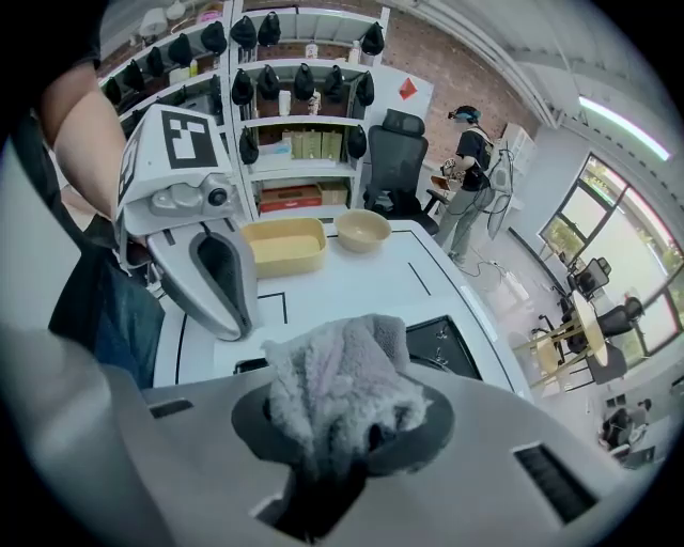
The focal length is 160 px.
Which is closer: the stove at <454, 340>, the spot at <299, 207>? the stove at <454, 340>
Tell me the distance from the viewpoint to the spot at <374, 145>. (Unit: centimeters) 102.1 centimeters
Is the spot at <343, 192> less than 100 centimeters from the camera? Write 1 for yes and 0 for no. 0
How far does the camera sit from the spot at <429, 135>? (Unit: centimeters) 165.9 centimeters
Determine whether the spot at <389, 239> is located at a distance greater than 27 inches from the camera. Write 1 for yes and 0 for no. 0
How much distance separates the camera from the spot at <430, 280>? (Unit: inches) 12.4 inches
